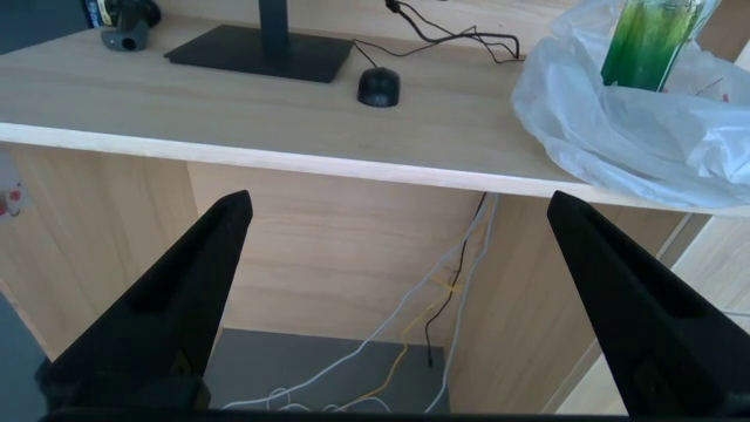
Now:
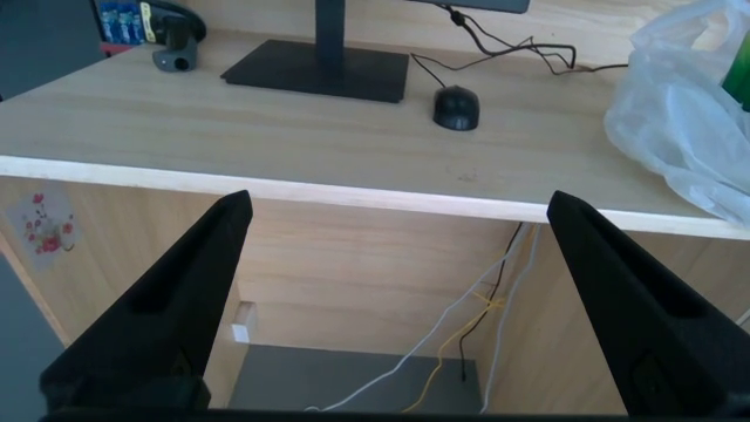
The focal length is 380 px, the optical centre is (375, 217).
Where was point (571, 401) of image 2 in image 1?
[512, 378]
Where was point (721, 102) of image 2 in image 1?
[591, 78]
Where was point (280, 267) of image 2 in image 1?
[249, 251]
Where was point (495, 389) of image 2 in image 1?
[456, 373]
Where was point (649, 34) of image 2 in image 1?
[565, 22]
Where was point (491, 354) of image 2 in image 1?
[454, 340]
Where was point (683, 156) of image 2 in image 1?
[561, 127]
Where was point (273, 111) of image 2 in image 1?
[204, 87]
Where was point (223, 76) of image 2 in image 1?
[166, 56]
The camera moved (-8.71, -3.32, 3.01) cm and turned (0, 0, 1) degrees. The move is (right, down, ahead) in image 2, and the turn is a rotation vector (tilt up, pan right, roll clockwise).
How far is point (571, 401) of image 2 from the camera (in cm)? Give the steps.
In image 1: (512, 378)
Lens distortion: small
Without the rotation = (512, 378) rotated by (0, 0, -1) degrees = (515, 376)
Disparity in x = 515 − 571 = -56 px
Pixels from centre = 515 − 375 = 140 px
Depth = (focal length × move right − pixels from centre × move ahead) / disparity = (380 × (-8.71) − 140 × 3.01) / (-56) = (-3309.8 − 421.4) / (-56) = -3731.2 / (-56) = 66.6 cm
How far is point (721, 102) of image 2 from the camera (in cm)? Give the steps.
In image 1: (591, 78)
Lens distortion: small
Without the rotation = (591, 78) rotated by (0, 0, -1) degrees = (589, 74)
Disparity in x = 589 − 721 = -132 px
Pixels from centre = 589 − 375 = 214 px
Depth = (focal length × move right − pixels from centre × move ahead) / disparity = (380 × (-8.71) − 214 × 3.01) / (-132) = (-3309.8 − 644.14) / (-132) = -3953.94 / (-132) = 30.0 cm
